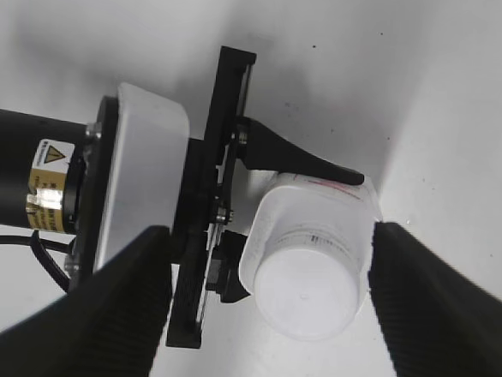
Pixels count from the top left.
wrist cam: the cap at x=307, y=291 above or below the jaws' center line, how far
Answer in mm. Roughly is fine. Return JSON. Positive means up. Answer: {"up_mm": -30}
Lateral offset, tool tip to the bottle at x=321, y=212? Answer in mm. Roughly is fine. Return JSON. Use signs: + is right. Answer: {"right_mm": 21}
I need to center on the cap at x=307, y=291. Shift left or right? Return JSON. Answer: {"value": "right"}
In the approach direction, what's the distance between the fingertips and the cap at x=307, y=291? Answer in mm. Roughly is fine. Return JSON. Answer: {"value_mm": 19}
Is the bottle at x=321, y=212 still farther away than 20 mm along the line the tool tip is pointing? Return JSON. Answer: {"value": true}
